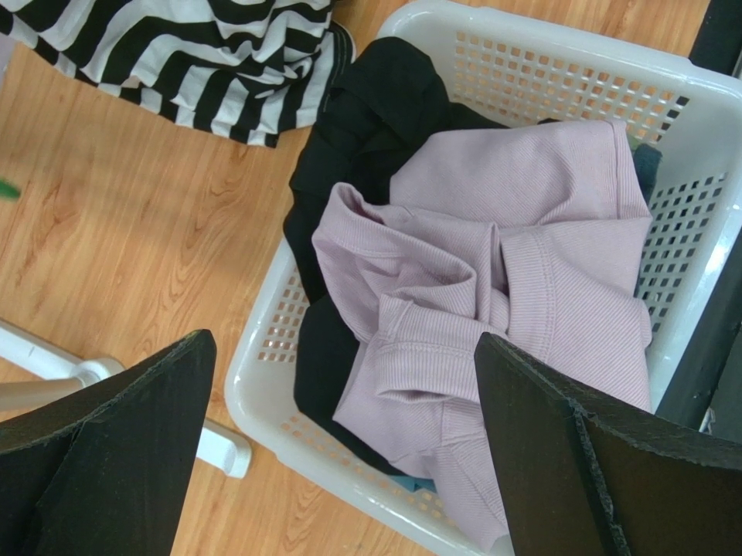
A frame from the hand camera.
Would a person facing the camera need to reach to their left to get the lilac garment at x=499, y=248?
yes
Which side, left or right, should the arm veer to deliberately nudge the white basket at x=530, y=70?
right
